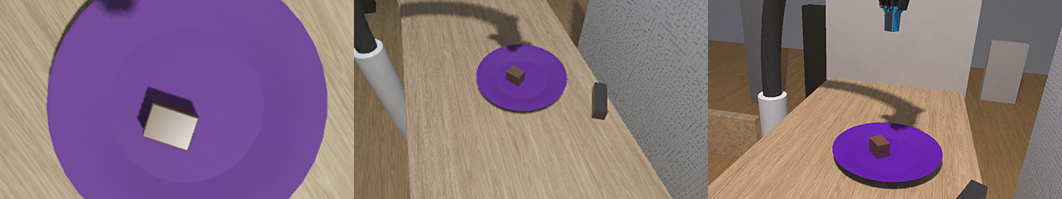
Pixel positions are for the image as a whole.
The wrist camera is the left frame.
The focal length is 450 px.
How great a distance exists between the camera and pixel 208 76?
43.6 centimetres

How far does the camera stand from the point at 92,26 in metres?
0.412

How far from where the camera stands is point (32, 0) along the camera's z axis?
42.5 cm

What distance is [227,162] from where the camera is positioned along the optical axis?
448 mm

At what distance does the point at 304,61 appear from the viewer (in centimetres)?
42.2

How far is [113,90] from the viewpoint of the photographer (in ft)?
1.426

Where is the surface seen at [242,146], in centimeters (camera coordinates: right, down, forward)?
(6.5, 4.6, 44.6)

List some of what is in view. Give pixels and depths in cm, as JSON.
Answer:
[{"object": "block", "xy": [171, 125], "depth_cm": 40.5}, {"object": "plate", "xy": [201, 69], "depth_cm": 43.5}]

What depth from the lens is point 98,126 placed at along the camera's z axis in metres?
0.435

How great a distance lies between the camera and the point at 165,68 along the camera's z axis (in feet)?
1.422
